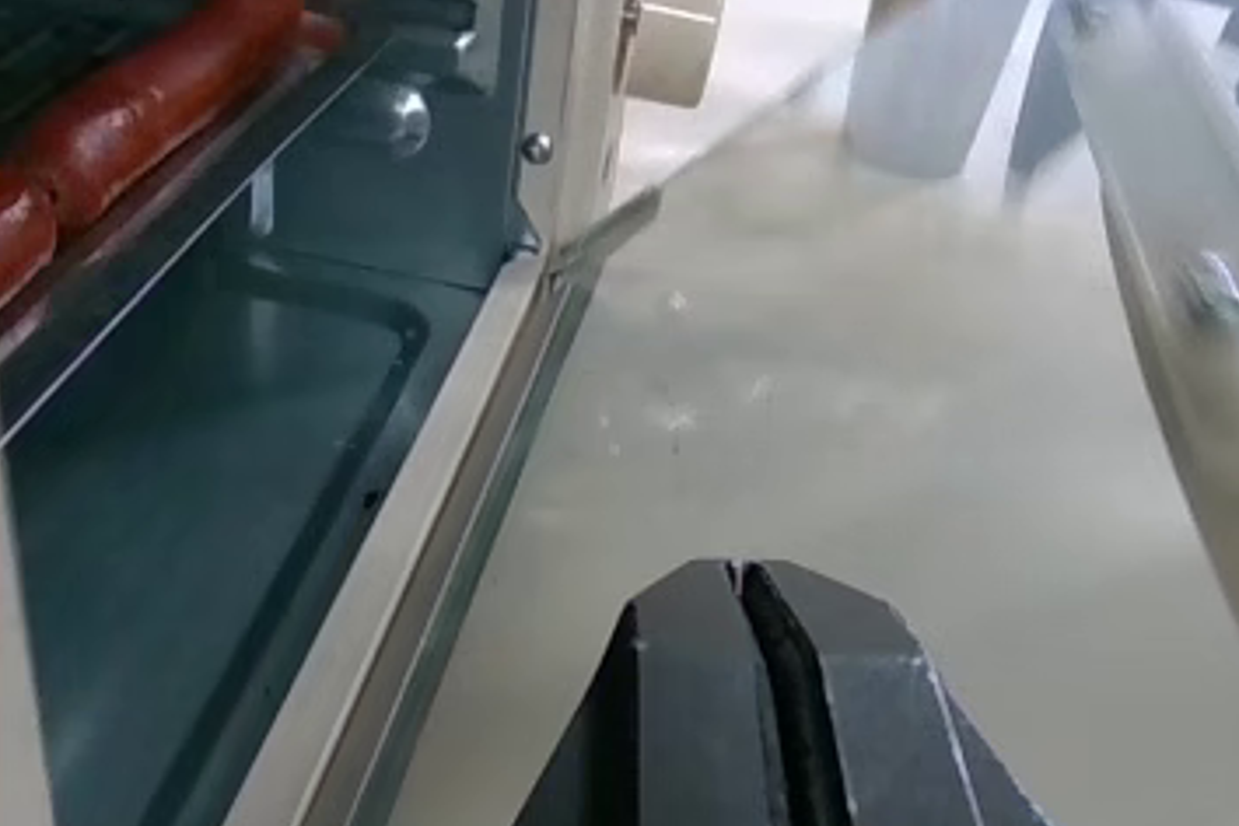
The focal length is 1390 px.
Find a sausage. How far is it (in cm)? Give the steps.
Position in the image: (155, 96)
Edge pixels: (138, 50), (202, 128)
Size in pixels = √((202 - 138)² + (128 - 50)²) = 101 px
Actual size ≈ 1.7 cm
Depth = focal length × actual size / size in pixels = 1390 × 1.7 / 101 = 23.4 cm
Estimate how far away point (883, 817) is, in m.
0.067
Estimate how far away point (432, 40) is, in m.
0.308
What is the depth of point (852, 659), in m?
0.077
